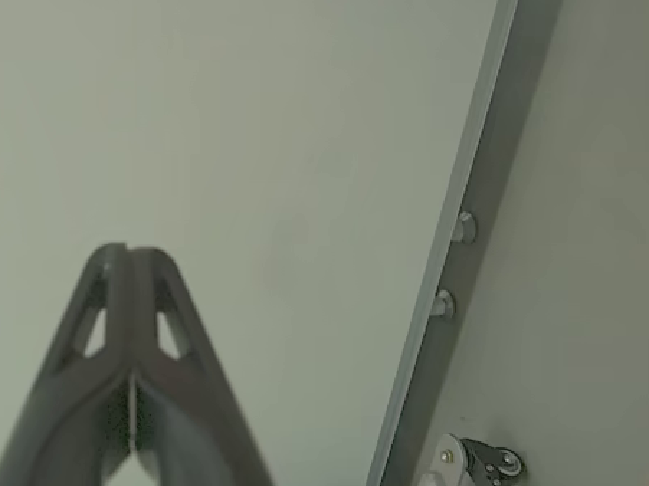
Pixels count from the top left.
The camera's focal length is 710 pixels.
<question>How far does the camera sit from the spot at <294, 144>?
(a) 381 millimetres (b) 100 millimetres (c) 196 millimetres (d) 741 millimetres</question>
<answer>(d) 741 millimetres</answer>
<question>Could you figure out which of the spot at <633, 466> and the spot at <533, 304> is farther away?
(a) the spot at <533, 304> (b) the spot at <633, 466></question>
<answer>(a) the spot at <533, 304></answer>
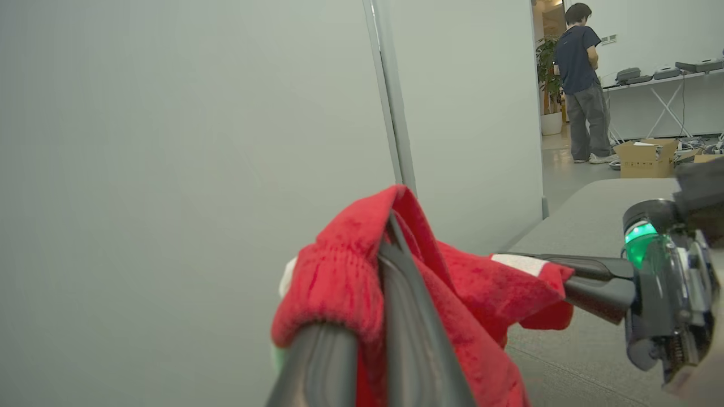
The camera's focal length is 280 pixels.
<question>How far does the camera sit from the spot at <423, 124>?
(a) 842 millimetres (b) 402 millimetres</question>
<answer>(a) 842 millimetres</answer>
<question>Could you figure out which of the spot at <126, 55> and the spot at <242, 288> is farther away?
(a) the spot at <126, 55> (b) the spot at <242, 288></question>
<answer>(b) the spot at <242, 288></answer>
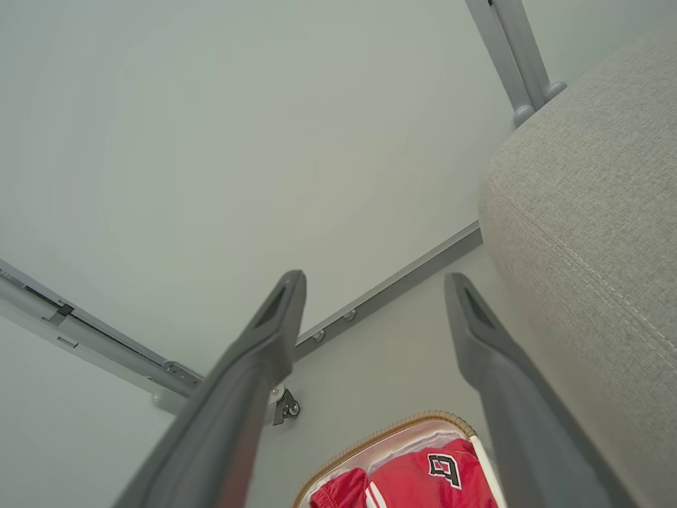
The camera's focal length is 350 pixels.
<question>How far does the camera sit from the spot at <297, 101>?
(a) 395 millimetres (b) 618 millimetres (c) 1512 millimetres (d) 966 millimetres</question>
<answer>(b) 618 millimetres</answer>
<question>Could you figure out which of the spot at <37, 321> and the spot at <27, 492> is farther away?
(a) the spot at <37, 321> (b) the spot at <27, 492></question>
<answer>(a) the spot at <37, 321></answer>
